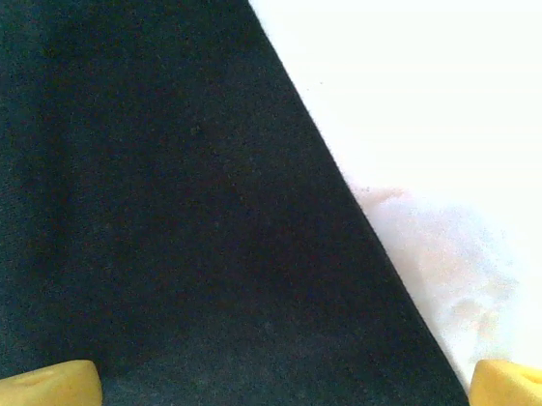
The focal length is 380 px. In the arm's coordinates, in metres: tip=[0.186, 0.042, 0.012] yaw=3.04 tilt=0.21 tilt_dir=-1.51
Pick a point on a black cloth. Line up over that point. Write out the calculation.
Black cloth: at (174, 236)
Spot straight below the gripper: (286, 368)
Gap right in the picture ~ -0.027 m
Gap up in the picture ~ 0.035 m
Picture right, in the arm's axes = (cos(yaw), sin(yaw)) = (cos(3.04), sin(3.04)) = (-0.995, 0.101)
Picture up, in the arm's axes = (-sin(yaw), cos(yaw)) = (-0.101, -0.995)
Move = gap right * picture right + gap up * picture up = -0.027 * (-0.995, 0.101) + 0.035 * (-0.101, -0.995) = (0.023, -0.038) m
Goal = tip + move = (0.186, 0.042) + (0.023, -0.038) = (0.209, 0.004) m
Length of the move = sqrt(0.023**2 + (-0.038)**2) = 0.044 m
Lined up before the move (within 0.02 m)? 0.044 >= 0.02, so no
